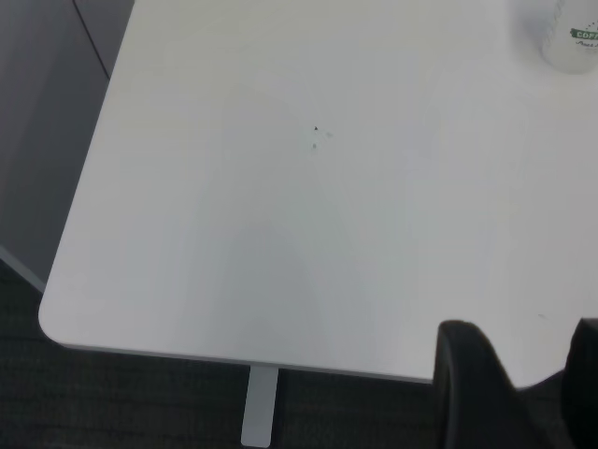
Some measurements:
Guess how far the spot at pixel [104, 329] is from the lens. Answer in inches.
19

Determine the distance from the spot at pixel [142, 333] to the spot at pixel [203, 244]. Answer in inches.
4

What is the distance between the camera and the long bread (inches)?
Not in frame.

